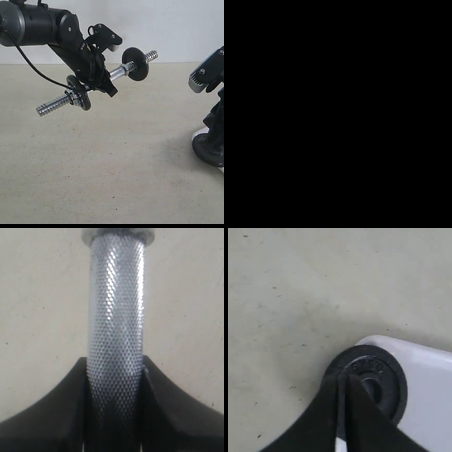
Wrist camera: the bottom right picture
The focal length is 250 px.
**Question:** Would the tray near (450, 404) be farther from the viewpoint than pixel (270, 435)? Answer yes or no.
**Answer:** Yes.

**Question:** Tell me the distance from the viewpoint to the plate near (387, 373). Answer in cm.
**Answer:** 25.6 cm.

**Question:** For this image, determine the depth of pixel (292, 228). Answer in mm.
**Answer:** Its depth is about 275 mm.

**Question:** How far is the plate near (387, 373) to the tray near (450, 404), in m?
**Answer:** 0.092 m or so.

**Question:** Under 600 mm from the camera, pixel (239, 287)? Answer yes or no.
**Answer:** Yes.

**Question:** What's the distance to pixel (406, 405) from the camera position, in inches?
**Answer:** Roughly 11.0 in from the viewpoint.

